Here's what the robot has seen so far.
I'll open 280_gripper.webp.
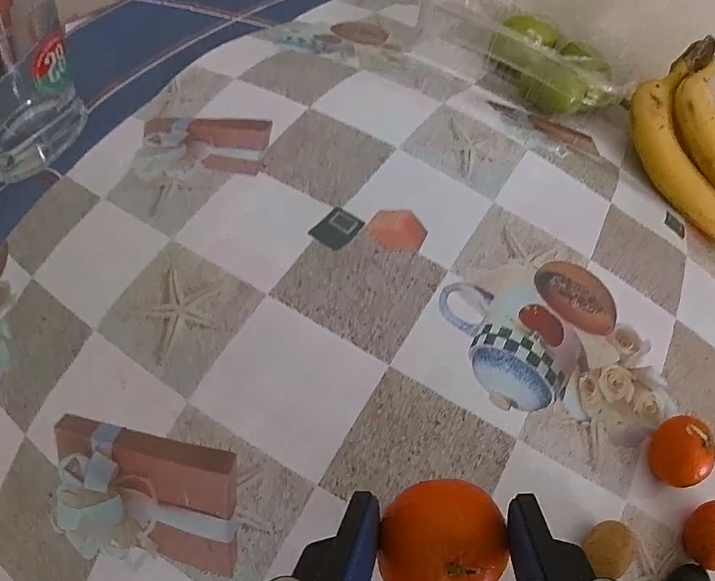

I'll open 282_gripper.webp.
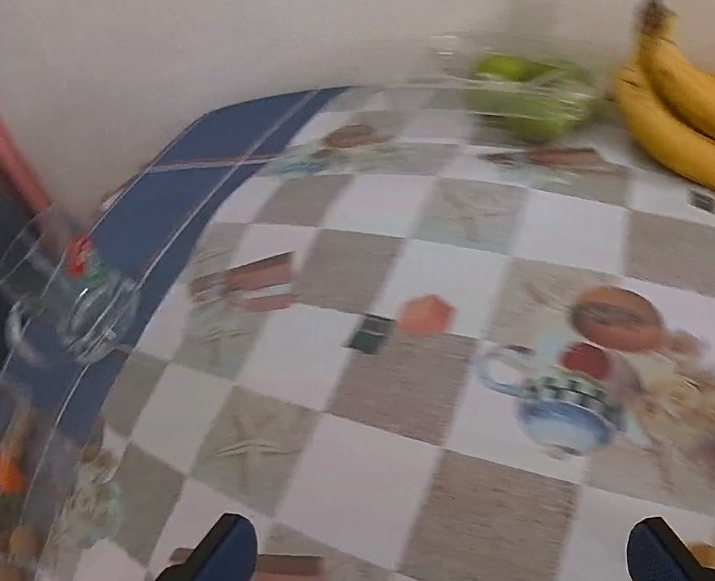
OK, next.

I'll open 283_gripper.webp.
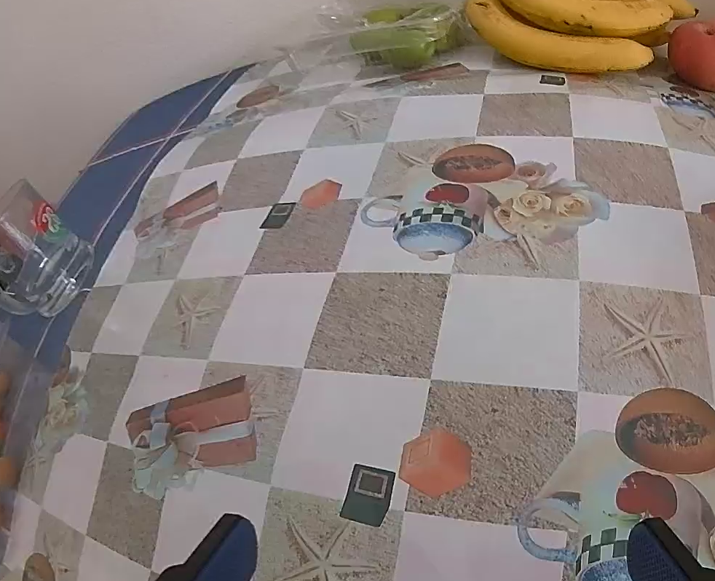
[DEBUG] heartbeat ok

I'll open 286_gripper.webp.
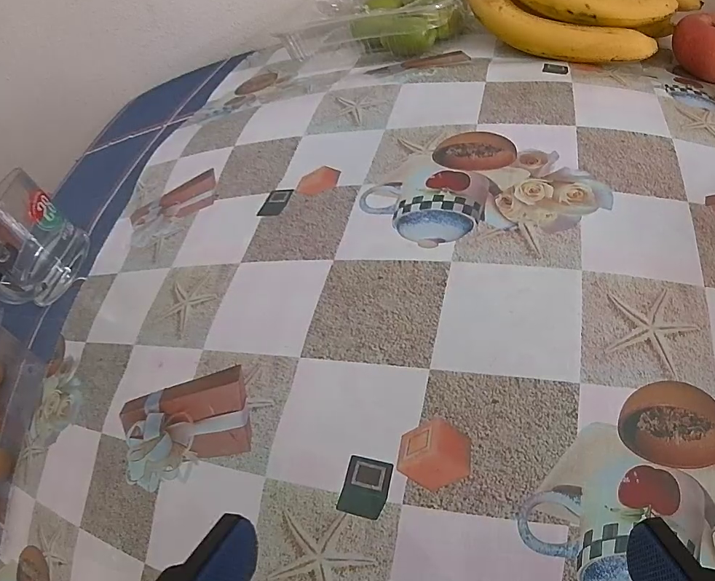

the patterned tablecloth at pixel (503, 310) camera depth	7.9 inches
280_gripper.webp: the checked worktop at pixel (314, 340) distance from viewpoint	7.8 inches
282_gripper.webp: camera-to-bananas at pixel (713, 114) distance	8.7 inches
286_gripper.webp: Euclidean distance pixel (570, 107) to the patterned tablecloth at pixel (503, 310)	7.1 inches
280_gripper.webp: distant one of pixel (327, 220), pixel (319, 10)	pixel (319, 10)
